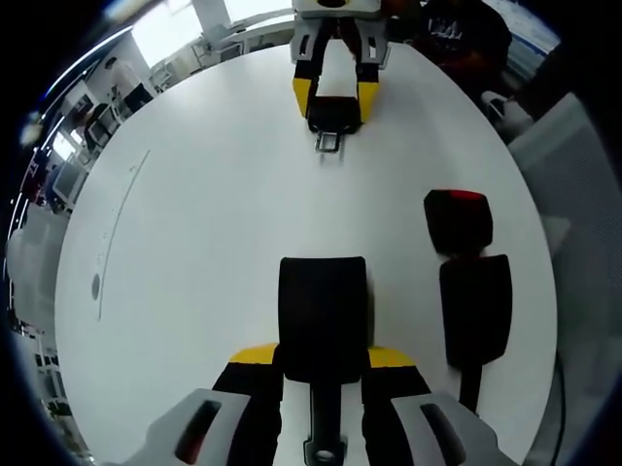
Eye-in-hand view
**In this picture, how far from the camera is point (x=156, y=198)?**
About 0.188 m.

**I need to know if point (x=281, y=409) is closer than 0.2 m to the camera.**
Yes.

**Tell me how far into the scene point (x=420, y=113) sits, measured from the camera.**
About 0.189 m.

